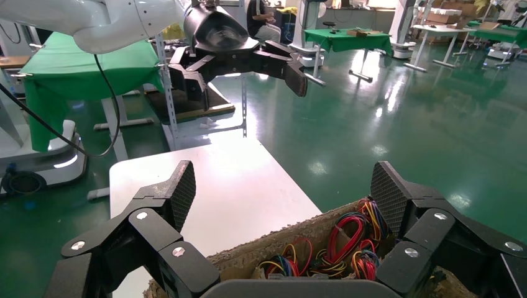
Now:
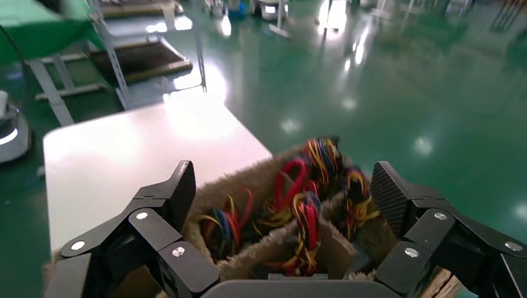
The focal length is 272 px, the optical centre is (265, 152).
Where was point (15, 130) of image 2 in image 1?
[76, 155]
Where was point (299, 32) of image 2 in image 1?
[333, 80]
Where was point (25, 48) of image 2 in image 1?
[103, 89]
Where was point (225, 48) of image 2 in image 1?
[262, 91]
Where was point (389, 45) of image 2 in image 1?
[423, 96]
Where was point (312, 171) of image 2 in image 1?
[366, 228]
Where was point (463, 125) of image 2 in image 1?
[505, 183]
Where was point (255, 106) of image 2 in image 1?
[288, 148]
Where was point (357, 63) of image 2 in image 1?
[389, 112]
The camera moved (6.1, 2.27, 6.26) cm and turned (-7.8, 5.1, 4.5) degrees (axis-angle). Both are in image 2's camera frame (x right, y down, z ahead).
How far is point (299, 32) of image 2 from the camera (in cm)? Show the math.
In image 1: (333, 80)
Lens distortion: small
With the camera's turn undone = (333, 80) rotated by (7.8, -5.1, -4.5) degrees = (303, 36)
Parallax in x = 303 - 299 = 4 px, too small to triangulate
Depth by eye: about 341.9 cm
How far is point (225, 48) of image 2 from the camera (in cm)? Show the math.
In image 1: (262, 91)
Lens distortion: small
With the camera's turn undone = (262, 91) rotated by (7.8, -5.1, -4.5) degrees = (231, 52)
Parallax in x = 231 - 225 = 6 px, too small to triangulate
Depth by eye: about 299.3 cm
